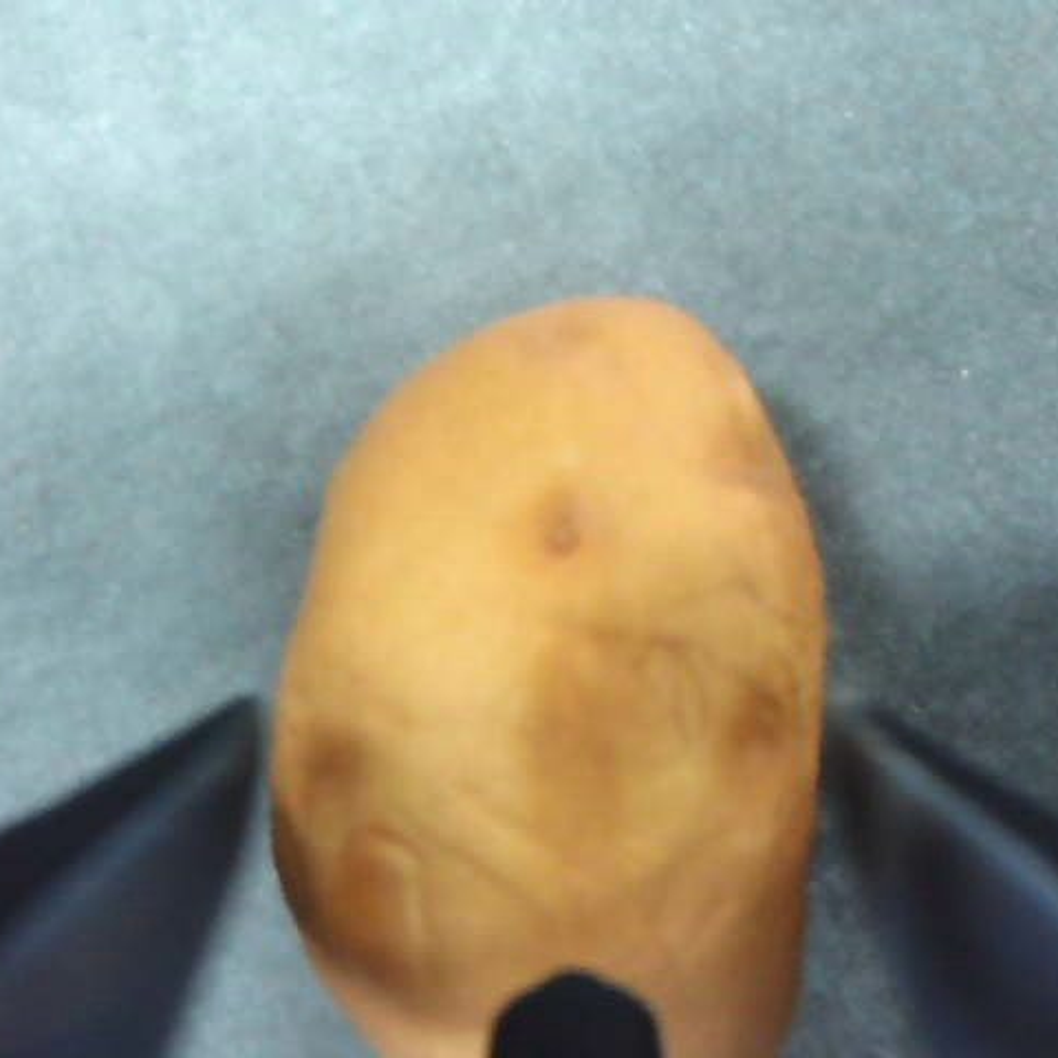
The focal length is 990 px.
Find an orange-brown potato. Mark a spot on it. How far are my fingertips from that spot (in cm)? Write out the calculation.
Where the fingertips would meet: pixel (561, 717), depth ≈ 13.4 cm
Orange-brown potato: pixel (545, 660), depth ≈ 8.7 cm
Ahead = object depth - fingertip depth = 8.7 - 13.4 = -4.7 cm
Right of the fingertips ≈ -0.1 cm
Down from the fingertips ≈ -1.4 cm
Distance = √(ahead² + right² + down²) = √((-4.7)² + (-0.1)² + (-1.4)²) = 4.9 cm
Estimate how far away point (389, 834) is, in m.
0.090
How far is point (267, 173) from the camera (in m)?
0.157
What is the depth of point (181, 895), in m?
0.103
